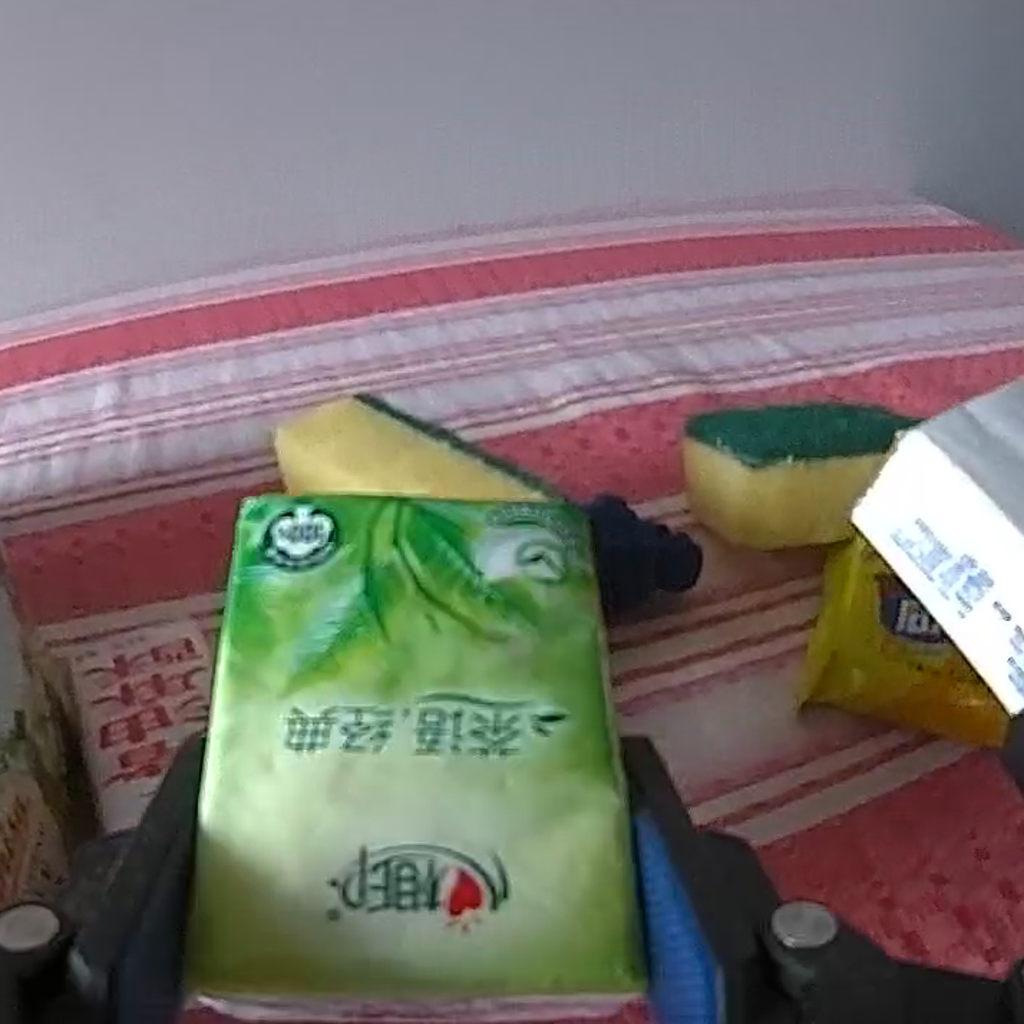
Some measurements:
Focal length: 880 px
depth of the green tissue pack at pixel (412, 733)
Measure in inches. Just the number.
4.1
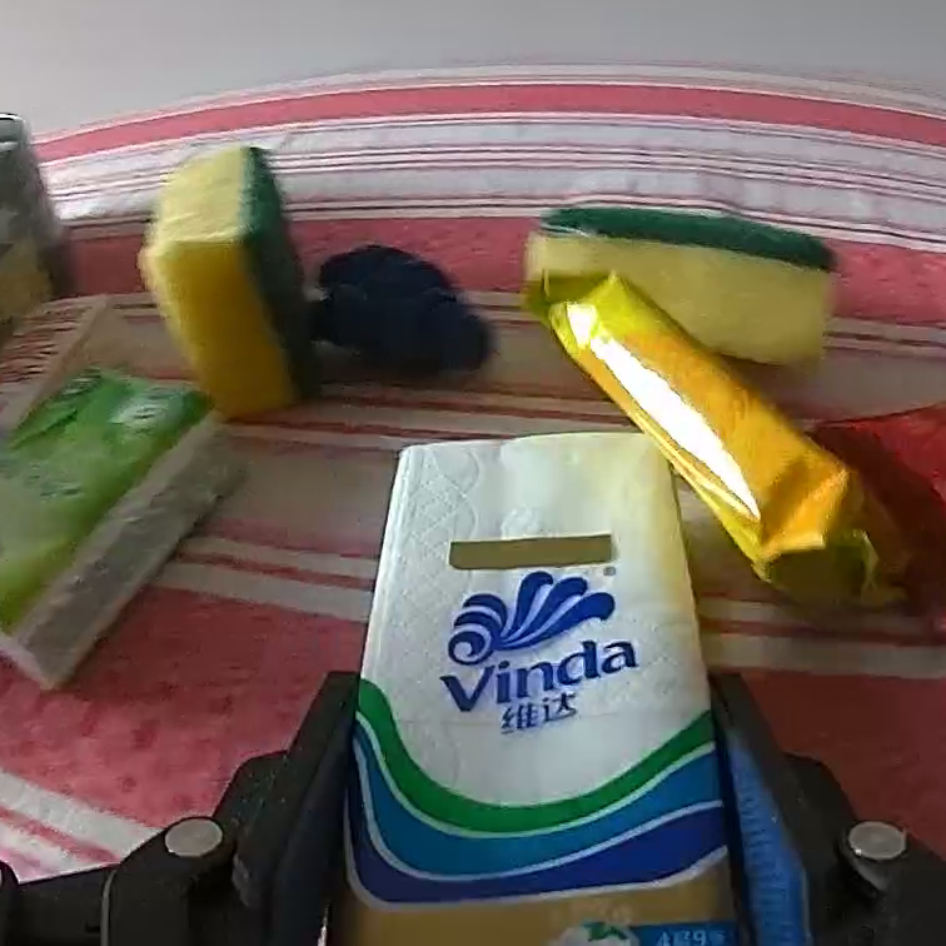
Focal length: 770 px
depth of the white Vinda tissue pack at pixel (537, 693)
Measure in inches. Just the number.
4.1
